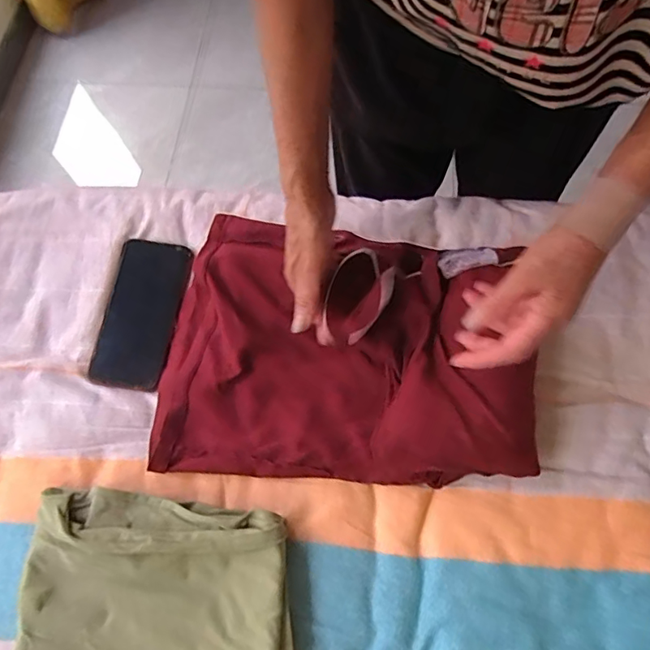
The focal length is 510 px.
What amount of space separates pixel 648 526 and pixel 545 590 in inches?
4.39

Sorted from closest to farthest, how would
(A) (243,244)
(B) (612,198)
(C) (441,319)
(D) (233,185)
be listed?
(B) (612,198) < (C) (441,319) < (A) (243,244) < (D) (233,185)

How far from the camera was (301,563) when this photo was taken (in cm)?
45.9

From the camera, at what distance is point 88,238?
1.897 ft

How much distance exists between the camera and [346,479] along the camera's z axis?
1.574 feet

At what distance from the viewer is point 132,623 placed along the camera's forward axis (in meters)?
0.438

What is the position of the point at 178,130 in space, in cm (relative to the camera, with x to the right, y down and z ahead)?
(-41.0, -54.8, 143.3)

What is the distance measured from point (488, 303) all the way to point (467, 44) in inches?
6.91

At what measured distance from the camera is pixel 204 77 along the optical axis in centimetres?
147.5

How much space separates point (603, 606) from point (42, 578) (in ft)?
1.595

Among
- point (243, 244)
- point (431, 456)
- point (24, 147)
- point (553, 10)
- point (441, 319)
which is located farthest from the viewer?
point (24, 147)

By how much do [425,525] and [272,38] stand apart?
43.2cm

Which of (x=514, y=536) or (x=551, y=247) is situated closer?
(x=551, y=247)

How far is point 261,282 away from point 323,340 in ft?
0.312

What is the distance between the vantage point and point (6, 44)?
1.474m

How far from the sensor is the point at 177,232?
575 mm

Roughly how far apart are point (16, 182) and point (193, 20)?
719 millimetres

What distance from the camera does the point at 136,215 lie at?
1.907 feet

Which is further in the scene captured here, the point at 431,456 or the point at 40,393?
the point at 40,393

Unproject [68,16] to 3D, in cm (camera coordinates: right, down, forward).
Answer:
(-75.3, -90.6, 150.1)

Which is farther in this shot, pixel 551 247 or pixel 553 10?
pixel 551 247

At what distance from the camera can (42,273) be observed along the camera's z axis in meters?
0.571

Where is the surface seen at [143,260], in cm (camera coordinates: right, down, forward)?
(-19.9, -7.1, 56.2)
